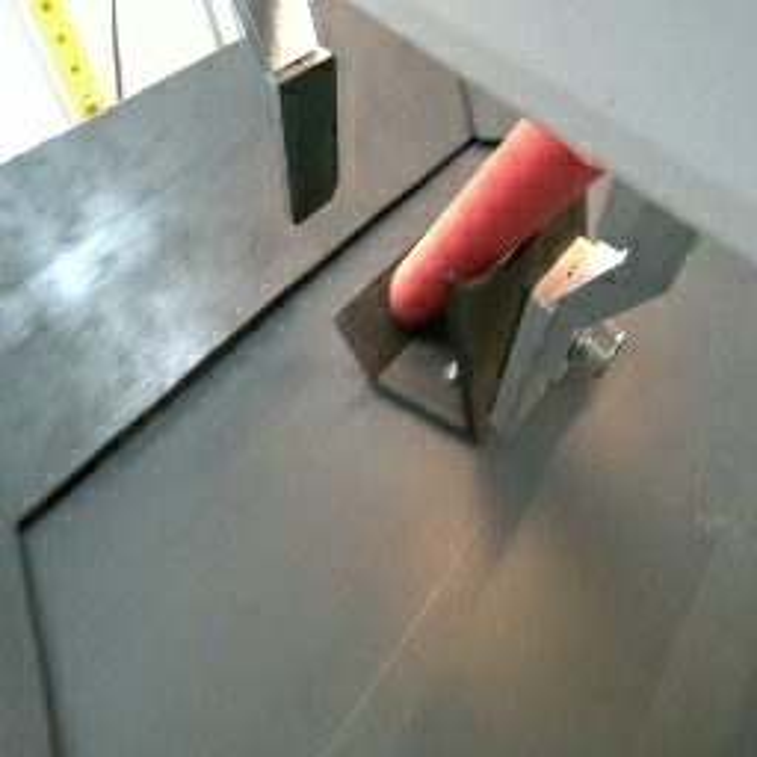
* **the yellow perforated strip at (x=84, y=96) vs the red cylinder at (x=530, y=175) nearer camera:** the red cylinder
